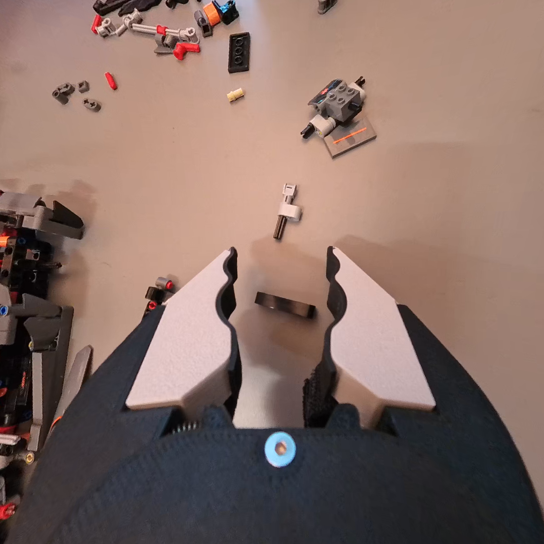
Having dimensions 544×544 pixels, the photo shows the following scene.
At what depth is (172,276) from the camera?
184 millimetres

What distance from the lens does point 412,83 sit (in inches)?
6.70

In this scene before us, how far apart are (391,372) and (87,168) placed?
0.853 ft

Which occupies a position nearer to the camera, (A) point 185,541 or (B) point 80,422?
(A) point 185,541

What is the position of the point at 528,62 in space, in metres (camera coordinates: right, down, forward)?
(0.167, -0.135, 0.156)

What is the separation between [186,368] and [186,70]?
0.788ft

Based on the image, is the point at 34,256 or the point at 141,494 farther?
the point at 34,256

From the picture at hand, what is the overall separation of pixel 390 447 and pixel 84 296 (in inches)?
8.71

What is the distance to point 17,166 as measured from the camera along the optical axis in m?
0.23

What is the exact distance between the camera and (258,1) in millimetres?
206

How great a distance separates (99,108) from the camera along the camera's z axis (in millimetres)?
221

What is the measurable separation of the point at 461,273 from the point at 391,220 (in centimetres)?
5.2

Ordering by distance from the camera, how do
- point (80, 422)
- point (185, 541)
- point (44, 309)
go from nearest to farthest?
1. point (185, 541)
2. point (80, 422)
3. point (44, 309)

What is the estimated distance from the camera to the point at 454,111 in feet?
0.53

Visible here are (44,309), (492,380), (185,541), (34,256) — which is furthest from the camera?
(34,256)

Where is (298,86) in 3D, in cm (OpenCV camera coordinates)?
(2.1, -13.7, 18.7)

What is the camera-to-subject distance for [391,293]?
0.499 ft

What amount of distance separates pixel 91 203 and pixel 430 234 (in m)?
0.25

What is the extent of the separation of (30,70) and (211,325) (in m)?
0.33

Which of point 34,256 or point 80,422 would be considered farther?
point 34,256

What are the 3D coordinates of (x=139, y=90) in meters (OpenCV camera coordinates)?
(-0.109, -0.151, 0.216)

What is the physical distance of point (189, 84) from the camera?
207mm

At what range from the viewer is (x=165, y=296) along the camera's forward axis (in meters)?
0.18
